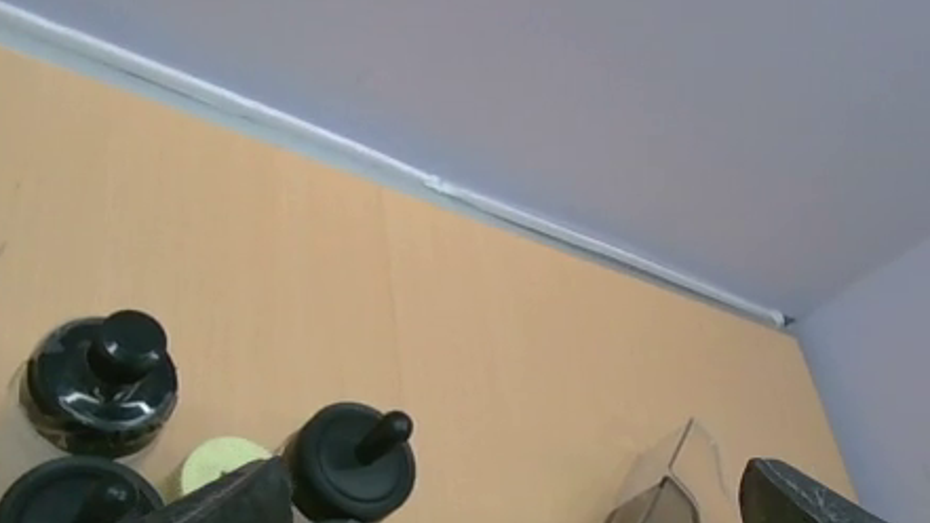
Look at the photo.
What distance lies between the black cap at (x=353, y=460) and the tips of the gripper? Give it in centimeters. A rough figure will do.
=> 26
